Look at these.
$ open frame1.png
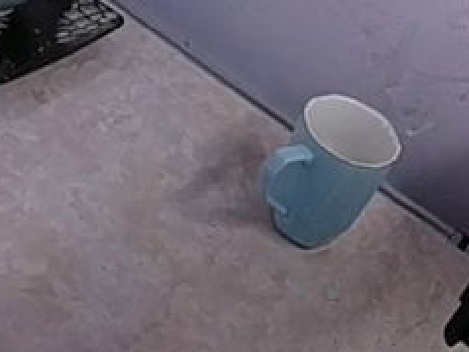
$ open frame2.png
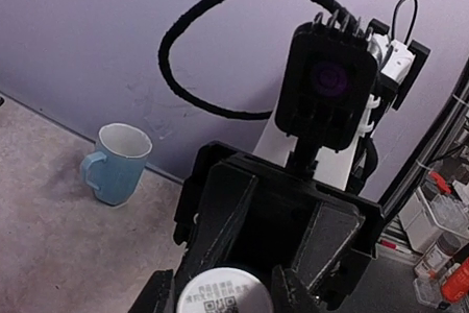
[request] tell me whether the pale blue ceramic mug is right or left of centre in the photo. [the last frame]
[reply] left
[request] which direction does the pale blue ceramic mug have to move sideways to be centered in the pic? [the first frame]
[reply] left
